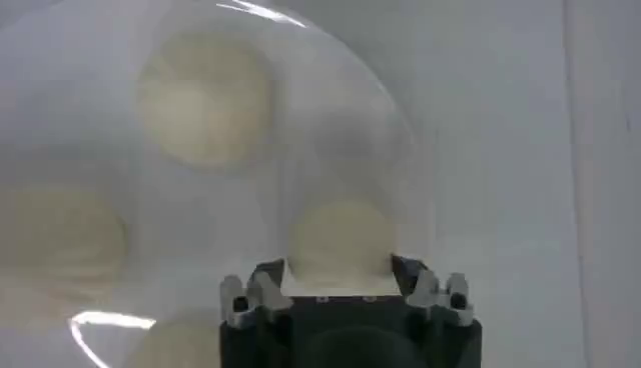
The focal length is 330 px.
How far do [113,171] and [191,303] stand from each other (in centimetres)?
9.9

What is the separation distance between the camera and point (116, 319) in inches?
8.30

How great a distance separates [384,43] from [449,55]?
2.33 inches

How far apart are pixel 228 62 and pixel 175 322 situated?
175mm

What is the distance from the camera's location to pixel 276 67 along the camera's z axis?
224 millimetres

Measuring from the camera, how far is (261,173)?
232mm

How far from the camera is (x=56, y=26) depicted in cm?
18.9

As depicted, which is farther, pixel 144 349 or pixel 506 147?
pixel 506 147

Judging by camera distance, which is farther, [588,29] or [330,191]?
[588,29]

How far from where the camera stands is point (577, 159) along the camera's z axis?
0.979ft

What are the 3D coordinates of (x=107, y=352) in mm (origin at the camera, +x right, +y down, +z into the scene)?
(-139, 104, 210)

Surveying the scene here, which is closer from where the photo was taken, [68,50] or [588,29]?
[68,50]

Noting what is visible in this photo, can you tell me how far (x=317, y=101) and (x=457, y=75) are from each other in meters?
0.128

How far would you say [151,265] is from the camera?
0.216m

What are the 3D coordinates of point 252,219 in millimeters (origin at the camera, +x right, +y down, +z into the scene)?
(-50, 20, 231)

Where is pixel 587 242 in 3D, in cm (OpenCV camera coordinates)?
(24.2, 4.8, 30.2)

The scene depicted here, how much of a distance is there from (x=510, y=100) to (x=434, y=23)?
9.5 cm

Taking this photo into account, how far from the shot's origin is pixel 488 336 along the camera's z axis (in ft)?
0.943

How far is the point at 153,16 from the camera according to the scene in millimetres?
200

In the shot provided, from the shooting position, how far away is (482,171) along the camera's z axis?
0.932ft

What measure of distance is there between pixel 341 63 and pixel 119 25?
0.141 m
